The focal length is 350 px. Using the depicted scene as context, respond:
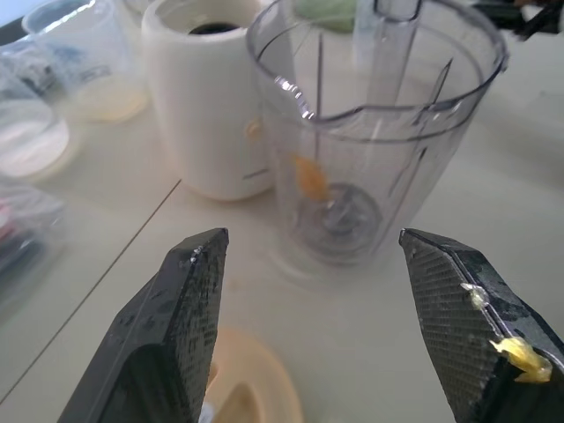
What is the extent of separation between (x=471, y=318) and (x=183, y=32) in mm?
300

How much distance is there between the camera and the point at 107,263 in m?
0.311

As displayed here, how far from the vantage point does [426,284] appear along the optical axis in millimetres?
87

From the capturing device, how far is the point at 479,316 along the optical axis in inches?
2.48

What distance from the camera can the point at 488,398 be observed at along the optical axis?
2.39 inches

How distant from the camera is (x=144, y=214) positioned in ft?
1.120

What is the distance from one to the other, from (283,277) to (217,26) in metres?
0.220

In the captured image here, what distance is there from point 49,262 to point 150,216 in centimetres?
9.5

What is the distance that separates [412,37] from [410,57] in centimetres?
1.2

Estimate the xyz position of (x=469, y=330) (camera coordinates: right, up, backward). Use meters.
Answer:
(0.036, -0.023, -0.066)

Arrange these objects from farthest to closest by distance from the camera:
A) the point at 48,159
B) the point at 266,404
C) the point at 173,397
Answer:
the point at 48,159 → the point at 266,404 → the point at 173,397

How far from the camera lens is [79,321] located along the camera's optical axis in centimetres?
28.1

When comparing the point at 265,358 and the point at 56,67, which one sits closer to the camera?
the point at 265,358

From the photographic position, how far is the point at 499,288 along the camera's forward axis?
66 millimetres

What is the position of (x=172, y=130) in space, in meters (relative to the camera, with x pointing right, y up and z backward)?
(-0.091, 0.070, -0.295)

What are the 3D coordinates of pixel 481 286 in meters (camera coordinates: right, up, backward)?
(0.039, -0.014, -0.066)

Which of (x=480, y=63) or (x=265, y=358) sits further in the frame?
(x=265, y=358)

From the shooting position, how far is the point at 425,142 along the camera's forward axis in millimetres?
158

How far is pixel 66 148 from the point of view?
1.289 feet

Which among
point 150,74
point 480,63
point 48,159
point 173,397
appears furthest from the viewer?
point 48,159

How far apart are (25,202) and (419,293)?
35.3 cm

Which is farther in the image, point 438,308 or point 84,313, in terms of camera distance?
point 84,313

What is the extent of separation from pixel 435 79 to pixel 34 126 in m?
0.401
